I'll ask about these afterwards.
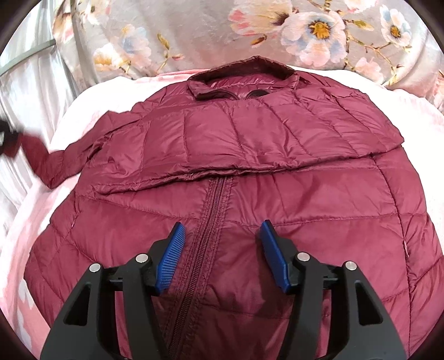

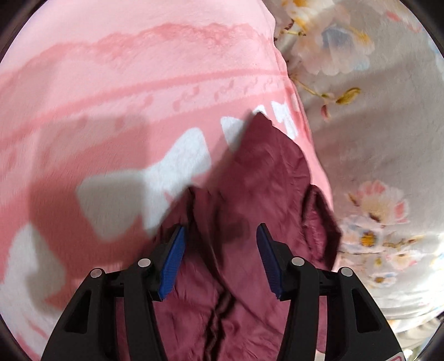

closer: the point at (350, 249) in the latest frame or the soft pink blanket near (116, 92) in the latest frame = the soft pink blanket near (116, 92) in the latest frame
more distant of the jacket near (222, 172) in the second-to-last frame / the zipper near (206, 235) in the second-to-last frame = the jacket
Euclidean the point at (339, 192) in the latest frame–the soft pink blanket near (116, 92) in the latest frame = 546 mm
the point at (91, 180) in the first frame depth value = 199 mm
